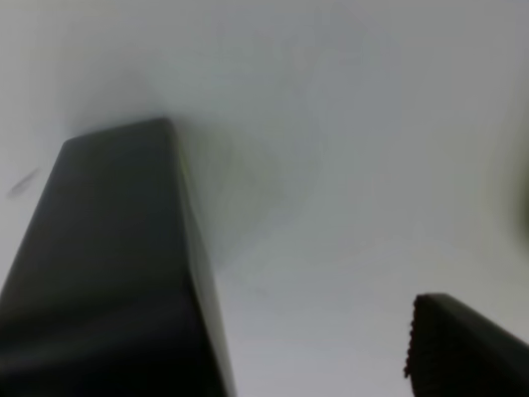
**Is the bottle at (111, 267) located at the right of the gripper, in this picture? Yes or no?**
No

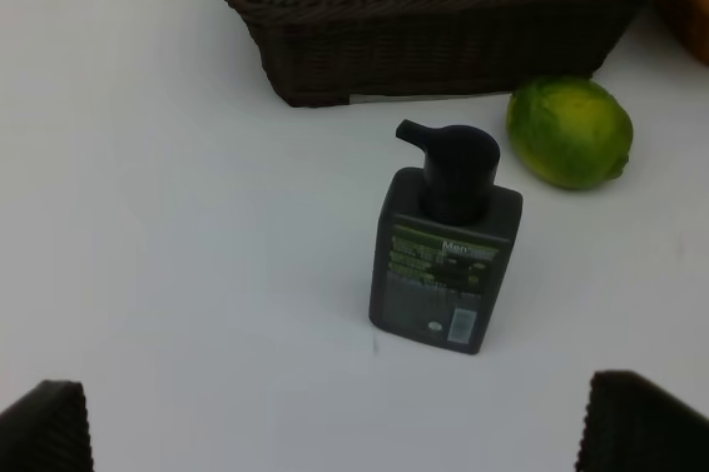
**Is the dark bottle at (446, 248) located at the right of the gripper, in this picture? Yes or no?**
Yes

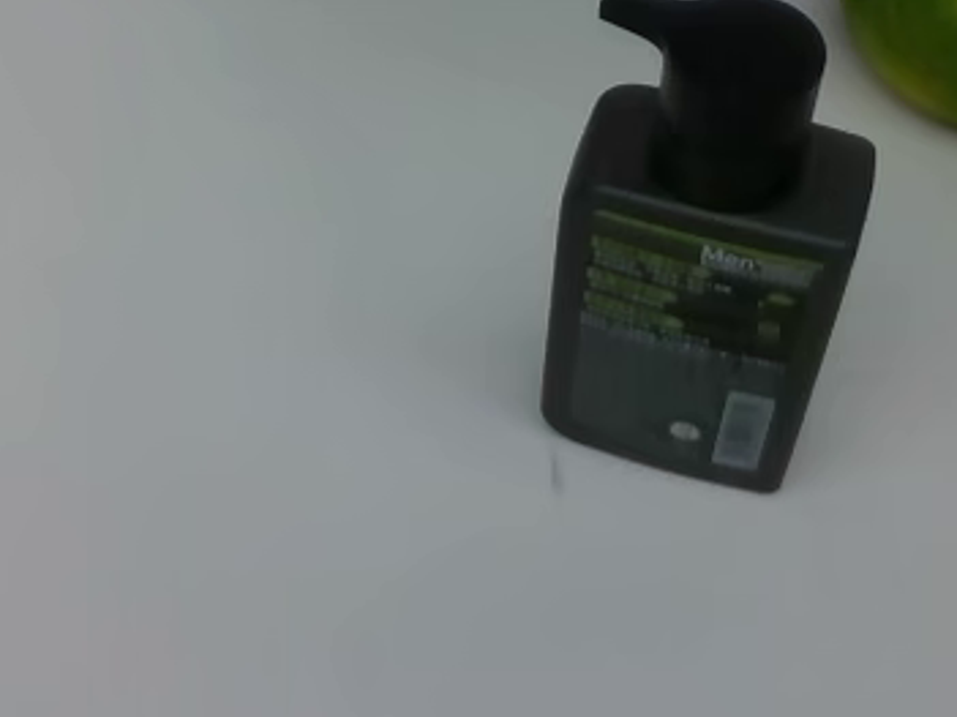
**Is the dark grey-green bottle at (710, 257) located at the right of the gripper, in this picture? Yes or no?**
Yes

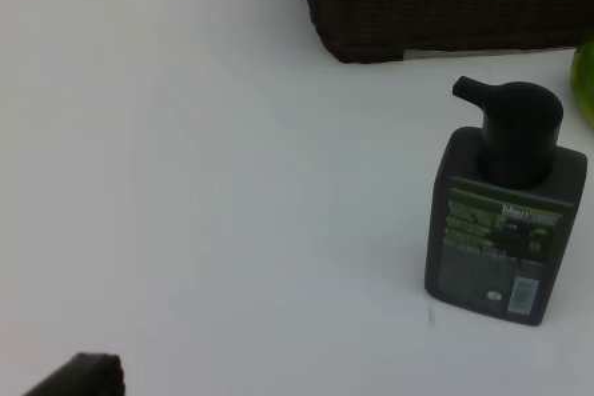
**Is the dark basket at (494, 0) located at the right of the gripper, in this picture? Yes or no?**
Yes

